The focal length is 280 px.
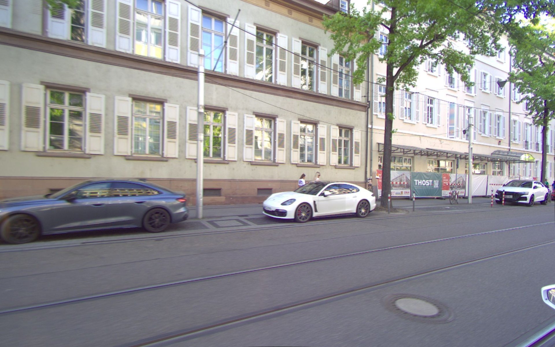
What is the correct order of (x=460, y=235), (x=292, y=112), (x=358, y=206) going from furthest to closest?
1. (x=292, y=112)
2. (x=358, y=206)
3. (x=460, y=235)

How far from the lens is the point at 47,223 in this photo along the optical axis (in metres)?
6.66

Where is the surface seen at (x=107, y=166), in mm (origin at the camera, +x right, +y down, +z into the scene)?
(-7050, -356, 11655)

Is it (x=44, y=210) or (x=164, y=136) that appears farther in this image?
(x=164, y=136)

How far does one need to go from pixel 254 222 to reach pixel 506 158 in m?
31.7

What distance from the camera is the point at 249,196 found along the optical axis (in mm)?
14805

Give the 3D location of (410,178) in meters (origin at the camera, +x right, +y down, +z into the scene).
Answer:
(9.64, 0.21, 20.90)

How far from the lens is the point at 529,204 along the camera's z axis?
58.4 ft

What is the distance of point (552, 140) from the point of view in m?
36.8

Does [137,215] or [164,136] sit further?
[164,136]

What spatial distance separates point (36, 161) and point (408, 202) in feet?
58.7

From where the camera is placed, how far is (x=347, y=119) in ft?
60.2

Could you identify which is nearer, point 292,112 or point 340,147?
point 292,112

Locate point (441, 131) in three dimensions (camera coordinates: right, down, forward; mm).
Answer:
(13504, -3570, 23784)

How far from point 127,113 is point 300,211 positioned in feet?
27.1

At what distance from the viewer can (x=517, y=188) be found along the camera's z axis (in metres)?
19.2

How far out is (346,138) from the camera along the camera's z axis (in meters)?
18.7

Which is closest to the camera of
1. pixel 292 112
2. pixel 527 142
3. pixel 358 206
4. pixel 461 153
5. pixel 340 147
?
pixel 358 206

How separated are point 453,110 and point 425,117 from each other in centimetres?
331

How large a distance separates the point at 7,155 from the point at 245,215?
8.70m

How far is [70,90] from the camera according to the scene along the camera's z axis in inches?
440

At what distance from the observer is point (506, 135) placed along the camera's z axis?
2972 centimetres

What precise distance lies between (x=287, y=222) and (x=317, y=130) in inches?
340
